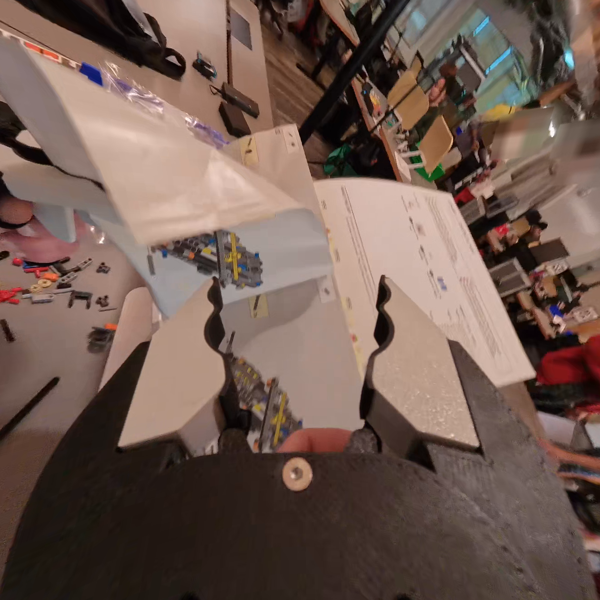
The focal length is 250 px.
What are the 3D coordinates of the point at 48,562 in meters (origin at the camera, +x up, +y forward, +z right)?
(-0.043, 0.042, -0.042)

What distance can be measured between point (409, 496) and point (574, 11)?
23.035 feet

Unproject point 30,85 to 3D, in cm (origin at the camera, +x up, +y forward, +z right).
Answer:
(9.6, 11.3, -12.1)

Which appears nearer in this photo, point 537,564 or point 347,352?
point 537,564

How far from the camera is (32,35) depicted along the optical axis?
0.499m

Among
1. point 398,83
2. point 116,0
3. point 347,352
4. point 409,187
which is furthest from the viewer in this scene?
point 398,83

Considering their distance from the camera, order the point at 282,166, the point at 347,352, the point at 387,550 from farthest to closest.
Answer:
the point at 282,166 → the point at 347,352 → the point at 387,550

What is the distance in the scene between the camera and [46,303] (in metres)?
0.360

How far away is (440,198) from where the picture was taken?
15.19 inches

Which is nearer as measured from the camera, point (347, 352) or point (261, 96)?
point (347, 352)

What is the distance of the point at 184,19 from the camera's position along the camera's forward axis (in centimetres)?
85.6

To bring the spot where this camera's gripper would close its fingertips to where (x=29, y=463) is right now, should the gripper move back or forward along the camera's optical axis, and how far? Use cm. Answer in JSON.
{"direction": "forward", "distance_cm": 14.4}

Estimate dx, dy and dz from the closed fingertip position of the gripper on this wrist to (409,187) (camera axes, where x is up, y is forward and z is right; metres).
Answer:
(0.150, 0.214, 0.159)

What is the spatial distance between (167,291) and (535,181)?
4098 mm

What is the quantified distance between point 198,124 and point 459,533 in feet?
2.236

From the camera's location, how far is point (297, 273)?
0.879ft

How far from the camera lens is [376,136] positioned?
81.83 inches

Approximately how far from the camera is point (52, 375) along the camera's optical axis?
1.104 ft

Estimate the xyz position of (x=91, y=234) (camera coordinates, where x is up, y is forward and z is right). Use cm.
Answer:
(11.2, 42.9, -35.6)

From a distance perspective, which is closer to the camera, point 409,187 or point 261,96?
point 409,187

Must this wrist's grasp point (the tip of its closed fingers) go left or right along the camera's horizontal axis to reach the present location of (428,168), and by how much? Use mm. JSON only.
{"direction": "right", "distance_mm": 905}

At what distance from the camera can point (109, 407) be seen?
0.065 metres

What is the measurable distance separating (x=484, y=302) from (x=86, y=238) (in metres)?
0.614

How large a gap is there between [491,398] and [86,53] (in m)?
0.925

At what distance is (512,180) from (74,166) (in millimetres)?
4270

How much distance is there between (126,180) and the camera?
11.9 centimetres

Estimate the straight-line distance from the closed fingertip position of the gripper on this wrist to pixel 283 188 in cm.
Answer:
20.7
